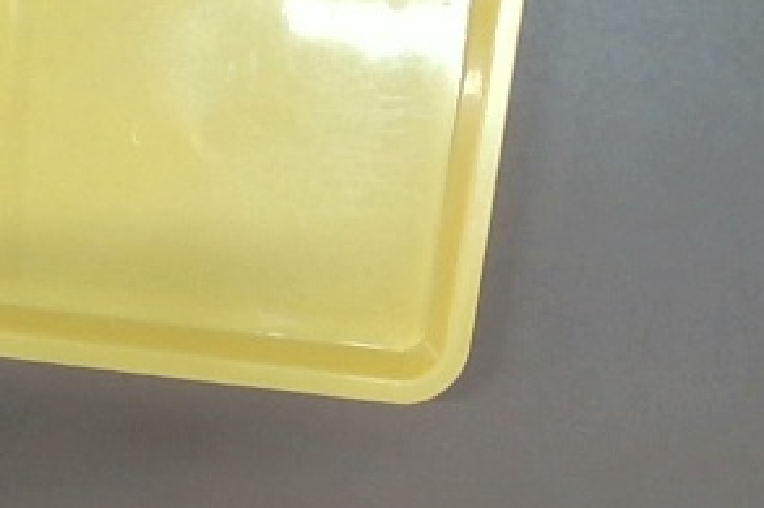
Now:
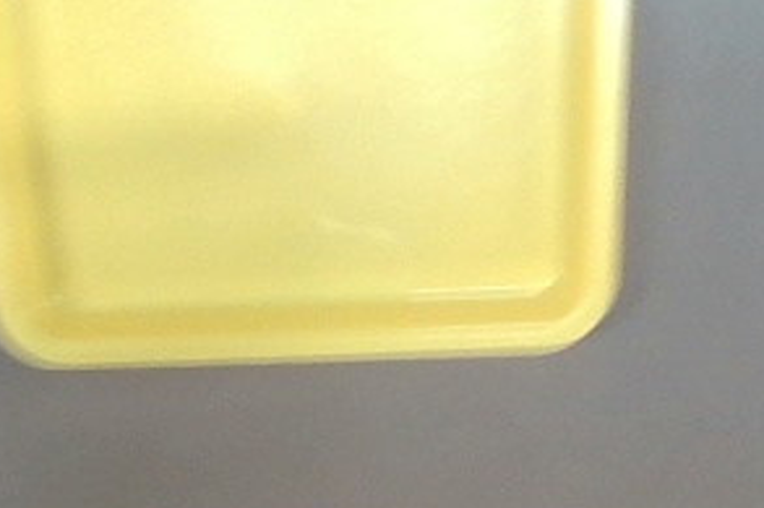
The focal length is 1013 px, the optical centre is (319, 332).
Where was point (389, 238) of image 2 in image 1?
[272, 278]
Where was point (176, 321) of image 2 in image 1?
[61, 324]
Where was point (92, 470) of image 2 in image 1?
out of view
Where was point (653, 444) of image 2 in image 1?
out of view
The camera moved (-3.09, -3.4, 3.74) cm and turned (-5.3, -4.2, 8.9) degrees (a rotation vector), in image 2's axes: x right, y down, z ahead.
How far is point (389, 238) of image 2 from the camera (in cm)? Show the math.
Same point in image 1: (272, 278)
Lens distortion: small
Corrected for the turn = (272, 278) rotated by (5.3, 4.2, -8.9) degrees = (331, 186)
Parallax in x = 331 - 389 = -58 px
Pixels from centre = 331 - 319 = 12 px
Depth = (focal length × move right - pixels from centre × move ahead) / parallax = (1013 × (-3.09) - 12 × 3.74) / (-58) = (-3130.17 - 44.88) / (-58) = -3175.05 / (-58) = 54.7 cm
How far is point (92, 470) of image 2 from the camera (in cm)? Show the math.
Same point in image 1: out of view, so can't triangulate
Estimated depth ≈ 59.8 cm
